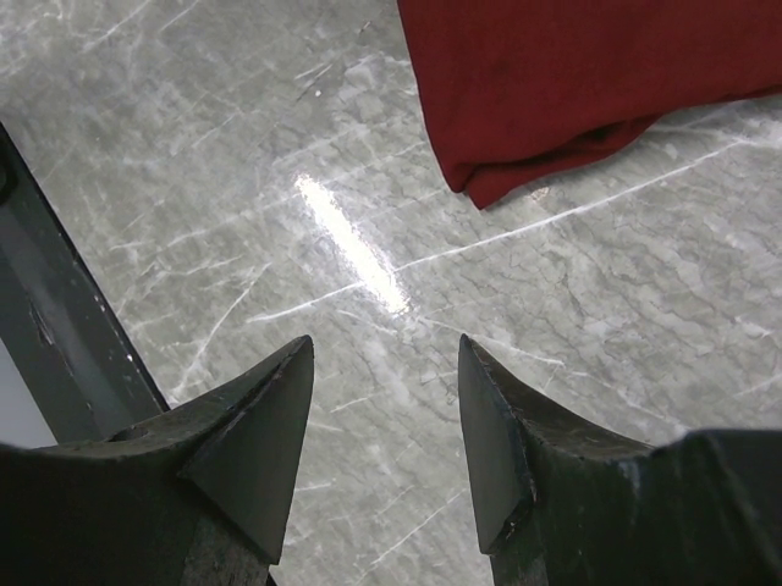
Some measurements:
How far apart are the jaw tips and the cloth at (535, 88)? 195 millimetres.
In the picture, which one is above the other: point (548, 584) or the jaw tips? The jaw tips.
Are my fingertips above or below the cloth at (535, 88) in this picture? Below.
